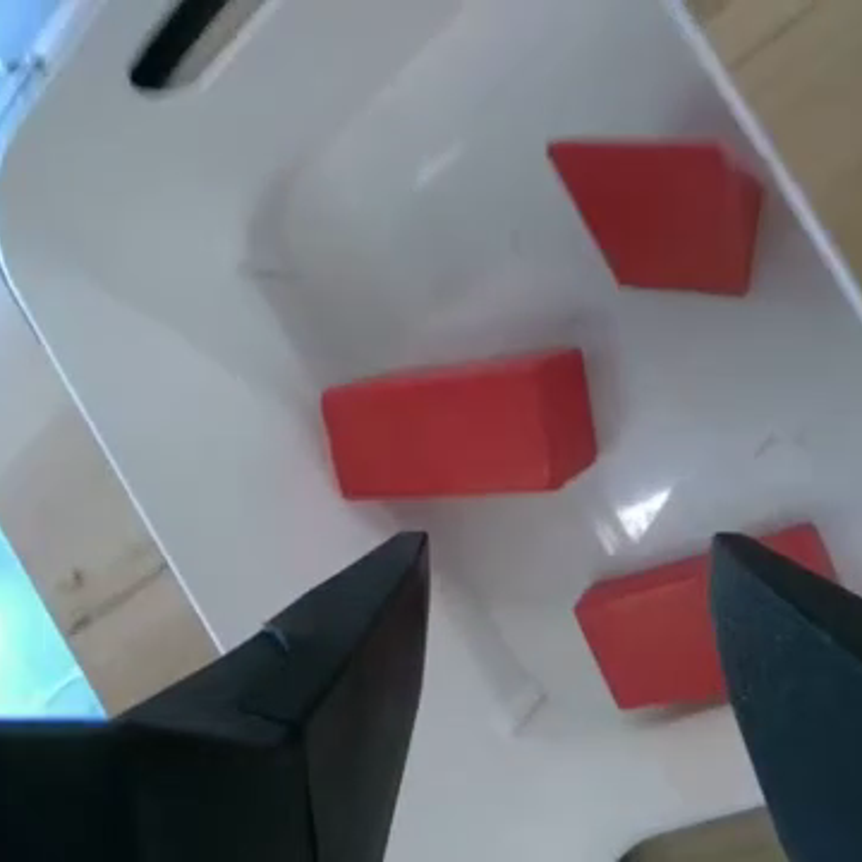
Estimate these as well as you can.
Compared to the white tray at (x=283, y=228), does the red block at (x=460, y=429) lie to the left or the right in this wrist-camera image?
Right
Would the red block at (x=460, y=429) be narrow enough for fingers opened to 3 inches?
Yes
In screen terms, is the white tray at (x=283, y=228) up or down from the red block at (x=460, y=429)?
Up
